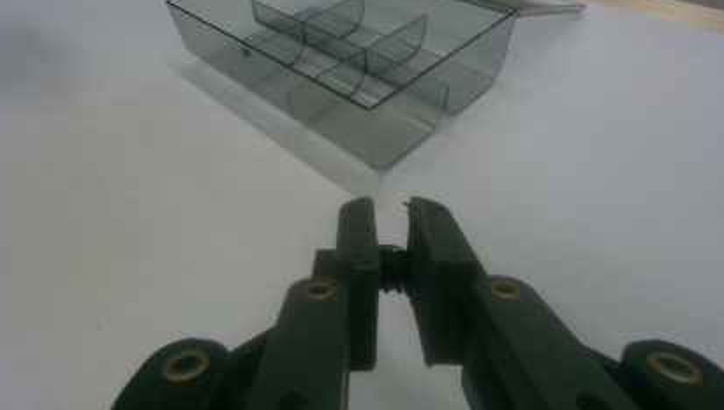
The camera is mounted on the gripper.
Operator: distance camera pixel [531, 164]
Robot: roughly 20.0 cm
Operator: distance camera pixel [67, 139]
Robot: roughly 23.2 cm
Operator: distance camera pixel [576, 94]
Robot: roughly 23.6 cm
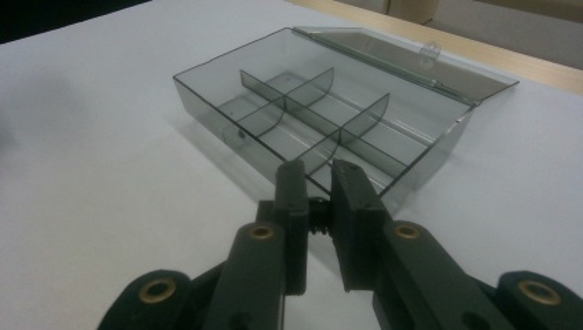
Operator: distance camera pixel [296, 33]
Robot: roughly 28.4 cm
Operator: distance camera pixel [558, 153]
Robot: roughly 21.9 cm
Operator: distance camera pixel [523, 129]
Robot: roughly 23.7 cm
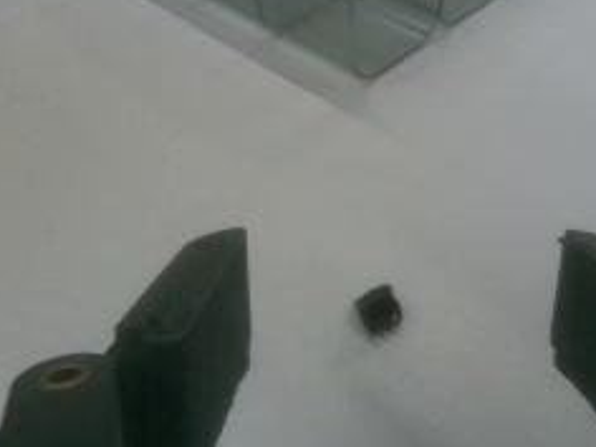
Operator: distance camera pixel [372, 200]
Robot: roughly 20.3 cm
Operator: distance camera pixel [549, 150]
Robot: roughly 21.1 cm
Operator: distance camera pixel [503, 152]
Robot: roughly 21.2 cm
